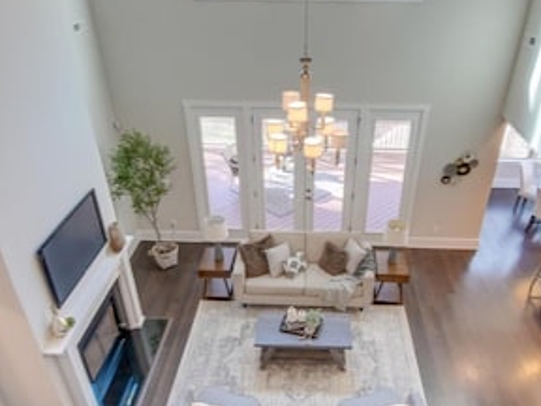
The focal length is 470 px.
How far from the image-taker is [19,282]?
3615mm

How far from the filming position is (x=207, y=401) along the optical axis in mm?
4254

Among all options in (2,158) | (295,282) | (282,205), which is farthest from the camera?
(282,205)

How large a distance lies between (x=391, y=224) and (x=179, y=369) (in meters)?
3.62

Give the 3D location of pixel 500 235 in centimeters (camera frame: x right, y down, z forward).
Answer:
(394, 60, 767)

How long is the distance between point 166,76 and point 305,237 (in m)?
2.91

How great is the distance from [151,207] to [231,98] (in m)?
1.90

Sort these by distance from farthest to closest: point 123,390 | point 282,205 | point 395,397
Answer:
point 282,205, point 123,390, point 395,397

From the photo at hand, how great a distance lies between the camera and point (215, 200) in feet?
24.8

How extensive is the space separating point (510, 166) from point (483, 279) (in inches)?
146

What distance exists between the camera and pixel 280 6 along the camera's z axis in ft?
20.1

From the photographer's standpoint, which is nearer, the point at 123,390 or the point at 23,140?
the point at 23,140

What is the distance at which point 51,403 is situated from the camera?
165 inches

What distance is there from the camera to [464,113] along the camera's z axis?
6499mm

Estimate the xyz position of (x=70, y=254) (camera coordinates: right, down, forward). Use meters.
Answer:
(-1.81, 0.51, 4.35)

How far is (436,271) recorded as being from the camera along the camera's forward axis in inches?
266

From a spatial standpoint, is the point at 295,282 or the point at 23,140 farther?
the point at 295,282

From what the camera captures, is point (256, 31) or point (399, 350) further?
point (256, 31)

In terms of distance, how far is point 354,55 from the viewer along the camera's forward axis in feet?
20.7

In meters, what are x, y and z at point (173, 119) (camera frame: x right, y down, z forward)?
(-1.34, -1.13, 6.89)

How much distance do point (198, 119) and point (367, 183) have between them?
265cm

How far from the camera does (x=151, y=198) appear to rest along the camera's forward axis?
635cm

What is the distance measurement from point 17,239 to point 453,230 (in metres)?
6.03
